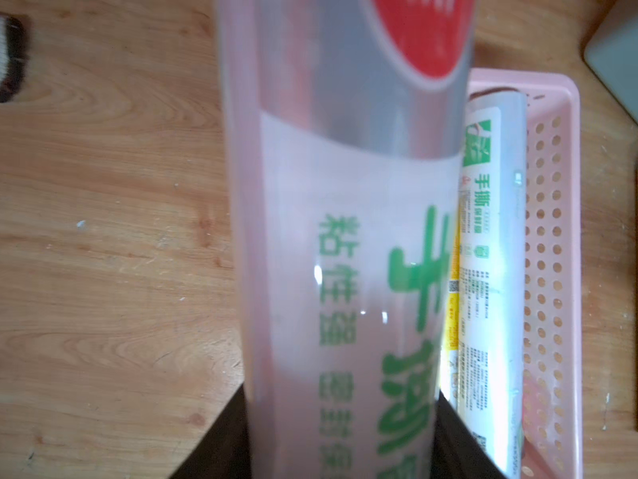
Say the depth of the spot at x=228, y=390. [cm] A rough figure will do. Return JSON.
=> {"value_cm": 27}
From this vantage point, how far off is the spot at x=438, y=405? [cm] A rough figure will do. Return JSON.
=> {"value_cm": 7}
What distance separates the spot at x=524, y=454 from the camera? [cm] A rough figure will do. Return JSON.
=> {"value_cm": 26}
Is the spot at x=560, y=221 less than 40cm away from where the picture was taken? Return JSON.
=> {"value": true}
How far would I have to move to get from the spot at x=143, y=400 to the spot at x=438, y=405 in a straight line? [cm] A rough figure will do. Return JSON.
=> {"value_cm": 29}
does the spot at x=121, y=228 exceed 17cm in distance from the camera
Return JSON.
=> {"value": true}
